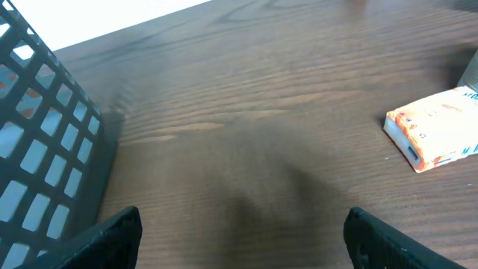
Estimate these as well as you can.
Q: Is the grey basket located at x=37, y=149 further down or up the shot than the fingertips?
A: Up.
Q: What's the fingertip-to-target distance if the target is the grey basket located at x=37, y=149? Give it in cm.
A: 18.8 centimetres.
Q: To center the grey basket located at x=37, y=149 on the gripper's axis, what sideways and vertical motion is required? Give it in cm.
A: 16.1 centimetres left, 2.2 centimetres down.
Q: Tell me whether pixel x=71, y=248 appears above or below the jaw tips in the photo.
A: Below.
